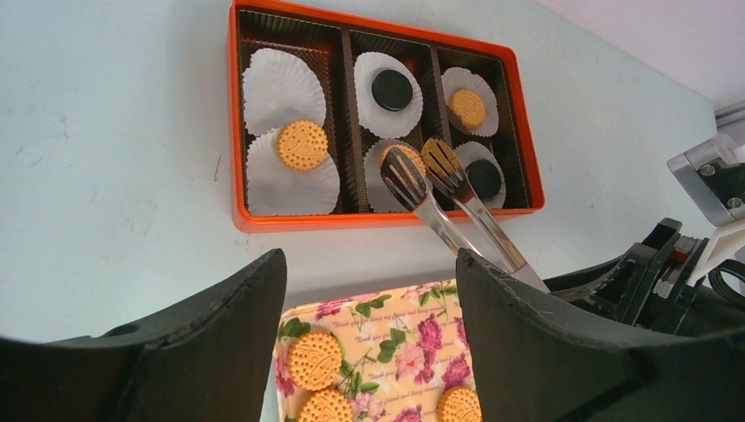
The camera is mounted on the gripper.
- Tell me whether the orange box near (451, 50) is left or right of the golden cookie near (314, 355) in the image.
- Right
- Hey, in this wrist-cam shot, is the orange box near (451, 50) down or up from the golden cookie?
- Up
